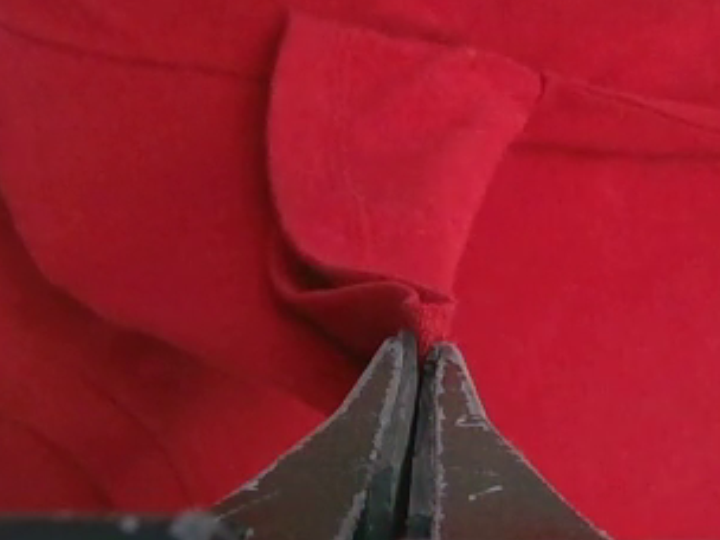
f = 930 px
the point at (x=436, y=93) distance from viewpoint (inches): 12.4
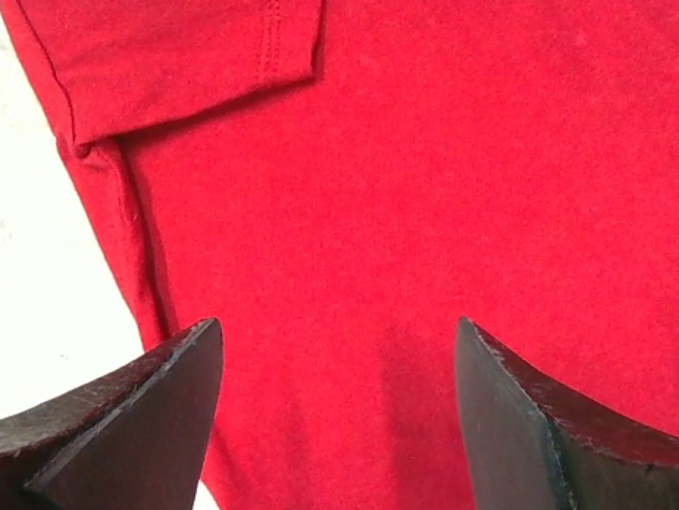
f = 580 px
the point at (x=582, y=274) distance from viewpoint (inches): 8.4
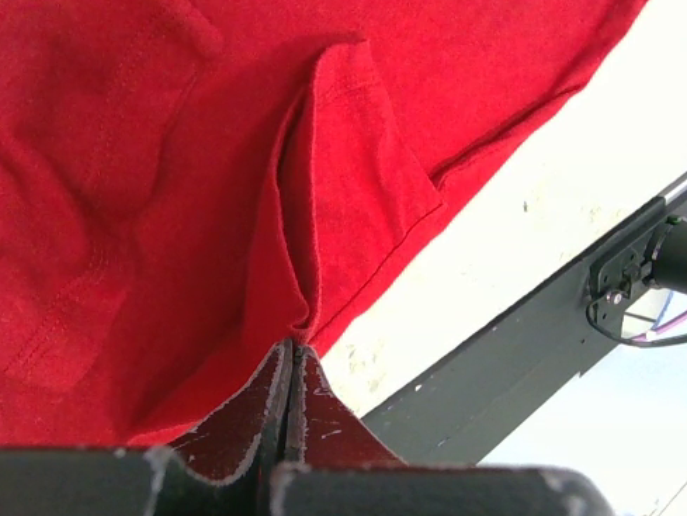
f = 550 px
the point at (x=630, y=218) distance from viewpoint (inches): 19.7
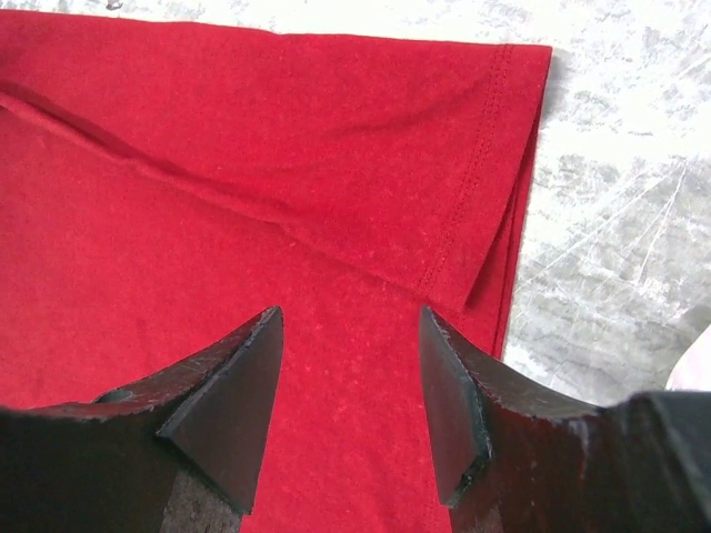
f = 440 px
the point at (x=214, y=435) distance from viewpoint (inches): 3.3
